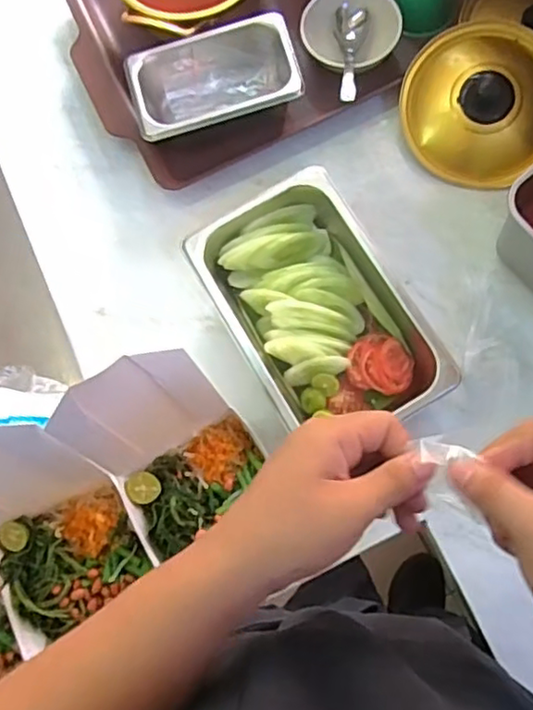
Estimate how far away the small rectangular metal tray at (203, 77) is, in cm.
69.2
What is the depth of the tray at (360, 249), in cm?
61.8
